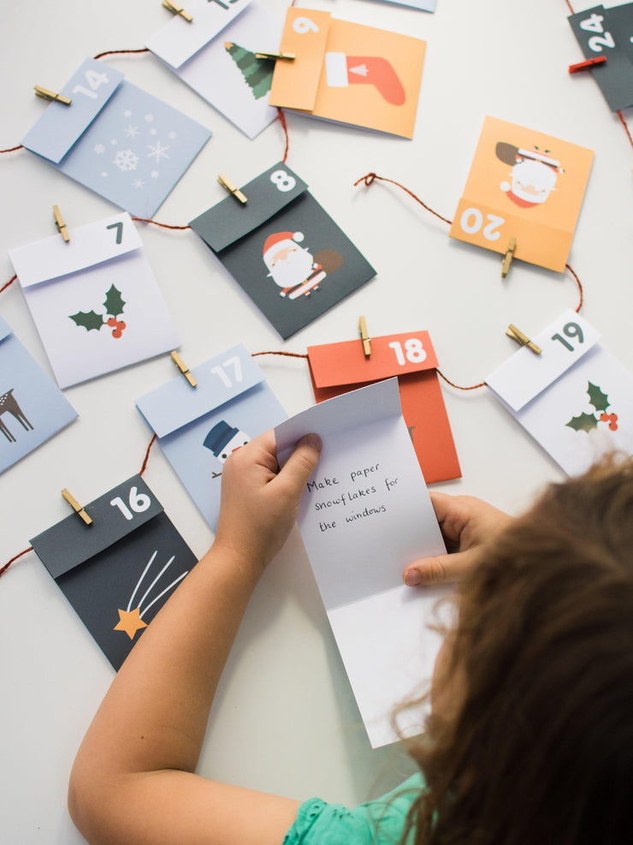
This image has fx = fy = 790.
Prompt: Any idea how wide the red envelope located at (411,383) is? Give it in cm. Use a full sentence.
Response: The real width of the red envelope located at (411,383) is roughly 9.1 cm.

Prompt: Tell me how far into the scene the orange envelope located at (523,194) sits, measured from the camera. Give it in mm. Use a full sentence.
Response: The camera sees the orange envelope located at (523,194) at a depth of 625 mm.

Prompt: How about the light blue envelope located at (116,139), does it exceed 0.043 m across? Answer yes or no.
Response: Yes

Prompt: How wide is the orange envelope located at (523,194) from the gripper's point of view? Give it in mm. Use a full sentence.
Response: The physical width of the orange envelope located at (523,194) comes out to 94 mm.

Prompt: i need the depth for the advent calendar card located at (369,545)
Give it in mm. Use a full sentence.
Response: From the viewpoint of this photo, the advent calendar card located at (369,545) is 547 mm away.

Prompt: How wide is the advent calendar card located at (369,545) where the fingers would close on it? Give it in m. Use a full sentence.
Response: The advent calendar card located at (369,545) is roughly 0.093 m across.

